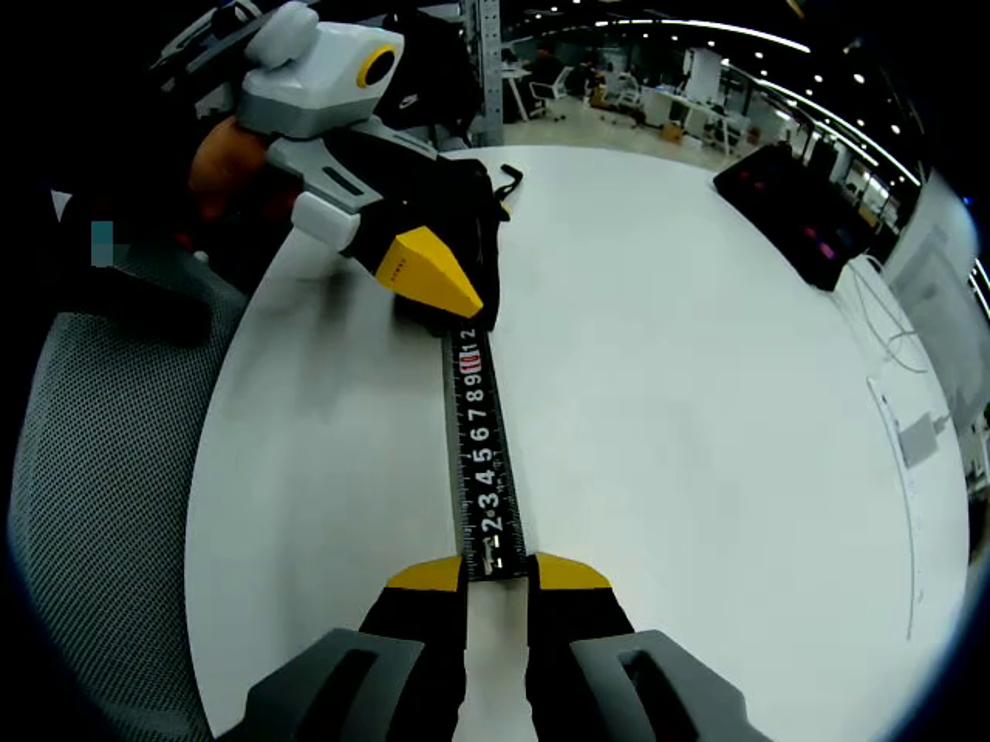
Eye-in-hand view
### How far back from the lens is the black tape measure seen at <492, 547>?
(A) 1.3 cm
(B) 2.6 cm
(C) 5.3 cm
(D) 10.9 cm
(D) 10.9 cm

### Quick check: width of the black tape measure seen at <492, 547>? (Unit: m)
0.022 m.

